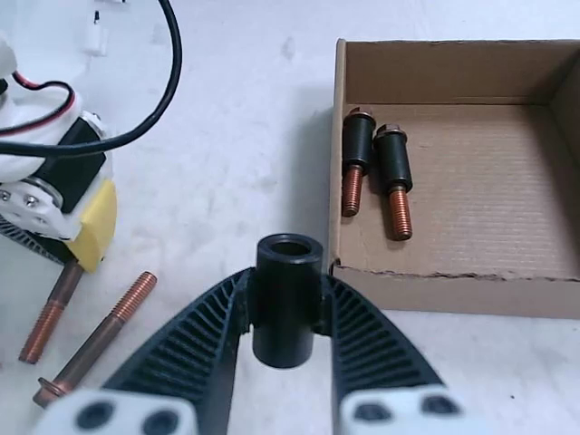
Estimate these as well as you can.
- Guess how far the point at column 238, row 40 is from the lens. I need it in centimeters.
- The depth is 33.7 cm.
- Which is at less depth: the point at column 450, row 273 or the cardboard box at column 453, row 281?
- the cardboard box at column 453, row 281
- the point at column 122, row 384 or the upright black sleeve at column 288, row 308 nearer to camera
- Looks like the point at column 122, row 384.
